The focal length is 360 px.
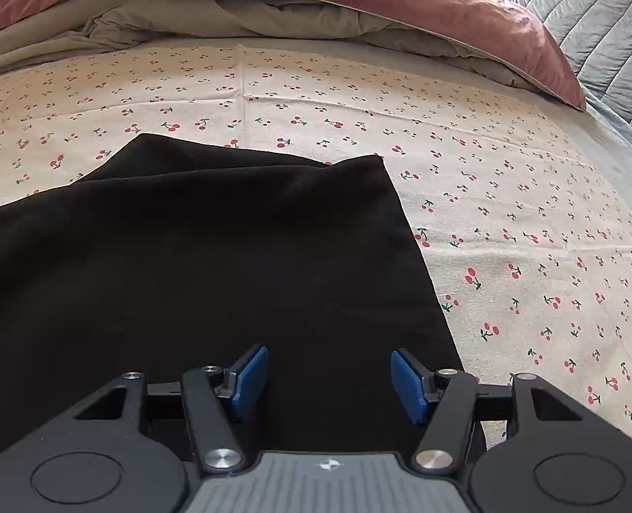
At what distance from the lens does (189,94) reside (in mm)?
310

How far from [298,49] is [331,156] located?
11.20 inches

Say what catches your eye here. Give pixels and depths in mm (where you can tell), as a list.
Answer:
- grey quilted headboard (629,40)
- black pants (206,270): 178 mm

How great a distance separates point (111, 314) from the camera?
15.0 centimetres

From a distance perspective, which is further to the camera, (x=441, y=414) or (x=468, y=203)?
(x=468, y=203)

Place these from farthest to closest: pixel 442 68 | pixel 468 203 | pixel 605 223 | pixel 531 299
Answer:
pixel 442 68
pixel 605 223
pixel 468 203
pixel 531 299

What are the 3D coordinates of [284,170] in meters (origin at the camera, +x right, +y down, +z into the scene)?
(-0.020, -0.054, 0.220)

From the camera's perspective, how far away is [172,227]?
0.186m

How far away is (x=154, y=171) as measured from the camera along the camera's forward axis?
205 millimetres

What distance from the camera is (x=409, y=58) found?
56.0 centimetres

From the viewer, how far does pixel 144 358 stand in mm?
141

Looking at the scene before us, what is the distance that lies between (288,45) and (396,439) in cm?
50.4

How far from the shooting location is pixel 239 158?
0.737ft

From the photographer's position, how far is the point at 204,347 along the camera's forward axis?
0.153 metres

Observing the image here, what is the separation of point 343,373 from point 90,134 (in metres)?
0.276

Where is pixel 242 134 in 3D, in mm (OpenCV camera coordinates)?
(-60, -100, 278)

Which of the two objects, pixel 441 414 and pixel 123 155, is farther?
pixel 123 155

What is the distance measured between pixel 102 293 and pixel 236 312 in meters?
0.070
